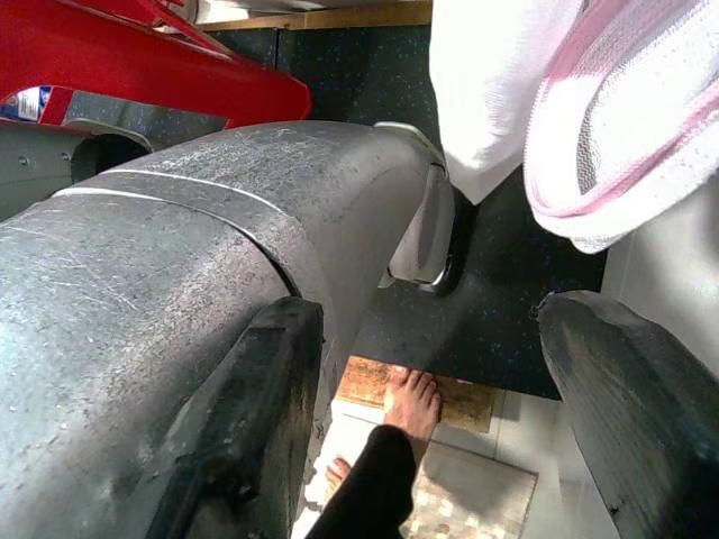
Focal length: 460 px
Operator: quick q: the surface at (495,257) under 41 in from the cam? (Y/N)
Robot: Y
Operator: How much is the distance from the surface at (500,428) to the surface at (140,320), in inches? Leave out the unit.
Robot: 31.6
Operator: Distance, the surface at (210,175) to the surface at (495,257), in inches? Leave out the unit.
Robot: 21.6
Operator: What is the depth value of the surface at (210,175), in inches? Leave out the unit.
Robot: 5.4
